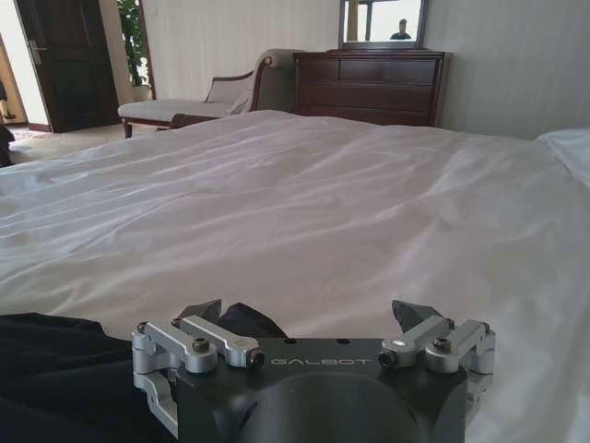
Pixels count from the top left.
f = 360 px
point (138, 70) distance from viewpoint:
487.0 cm
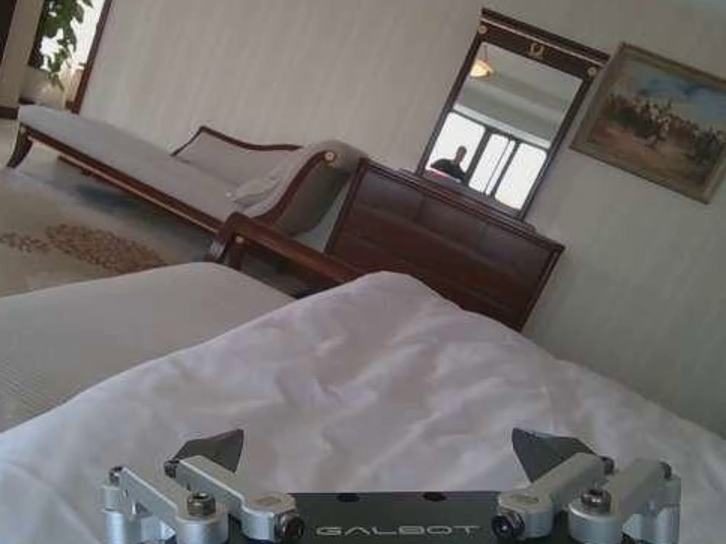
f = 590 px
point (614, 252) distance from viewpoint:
333.2 cm
